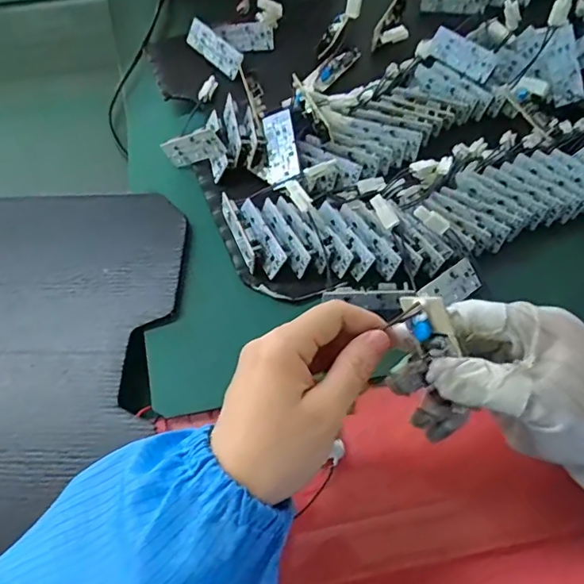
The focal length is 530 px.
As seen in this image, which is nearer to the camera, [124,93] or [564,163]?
[564,163]

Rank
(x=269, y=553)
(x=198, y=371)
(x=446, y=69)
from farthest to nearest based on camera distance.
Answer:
1. (x=446, y=69)
2. (x=198, y=371)
3. (x=269, y=553)

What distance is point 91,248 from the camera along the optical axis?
1.358 ft

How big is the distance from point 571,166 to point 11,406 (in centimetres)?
45.8

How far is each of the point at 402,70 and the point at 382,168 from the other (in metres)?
0.120

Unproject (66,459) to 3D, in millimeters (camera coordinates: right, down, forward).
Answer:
(-144, 107, 338)

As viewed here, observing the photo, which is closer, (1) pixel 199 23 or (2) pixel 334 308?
(2) pixel 334 308

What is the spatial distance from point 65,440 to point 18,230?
0.184 metres

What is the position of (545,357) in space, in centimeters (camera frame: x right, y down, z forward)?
(12.6, 3.3, 26.3)

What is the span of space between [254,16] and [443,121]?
8.66 inches

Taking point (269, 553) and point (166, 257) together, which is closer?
point (269, 553)

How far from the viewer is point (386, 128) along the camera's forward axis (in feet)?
1.464

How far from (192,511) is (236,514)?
2.0cm

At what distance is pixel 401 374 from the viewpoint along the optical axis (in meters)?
0.289

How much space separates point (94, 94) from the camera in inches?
21.01

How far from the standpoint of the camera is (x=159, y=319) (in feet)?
1.253

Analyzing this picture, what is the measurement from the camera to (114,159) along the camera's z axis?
19.69 inches

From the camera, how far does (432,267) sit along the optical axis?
0.384 metres

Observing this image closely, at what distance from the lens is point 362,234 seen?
396 mm

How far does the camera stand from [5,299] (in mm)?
397

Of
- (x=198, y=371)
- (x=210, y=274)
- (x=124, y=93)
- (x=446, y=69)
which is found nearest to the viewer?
(x=198, y=371)

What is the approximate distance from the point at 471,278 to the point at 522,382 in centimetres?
14.6

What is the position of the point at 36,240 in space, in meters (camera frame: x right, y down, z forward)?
(-0.204, -0.041, 0.421)
